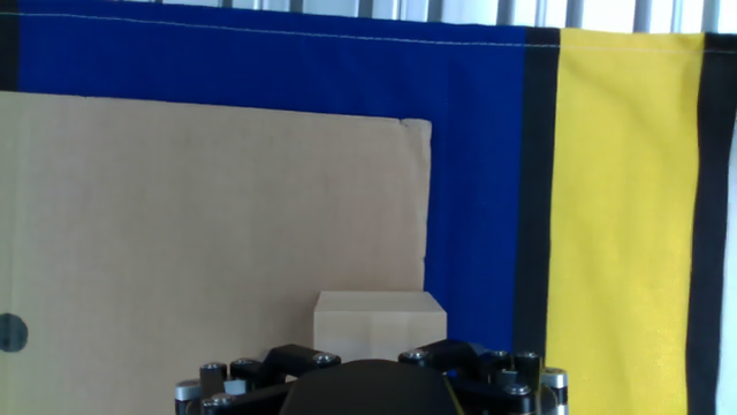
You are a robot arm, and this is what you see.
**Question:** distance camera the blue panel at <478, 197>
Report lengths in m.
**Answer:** By my estimate, the blue panel at <478, 197> is 0.297 meters from the camera.

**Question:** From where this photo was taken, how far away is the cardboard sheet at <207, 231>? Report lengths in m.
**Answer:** The camera's distance to the cardboard sheet at <207, 231> comes out to 0.292 meters.

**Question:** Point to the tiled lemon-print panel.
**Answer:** There isn't a tiled lemon-print panel in this view.

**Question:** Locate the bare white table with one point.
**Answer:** I can't see the bare white table here.

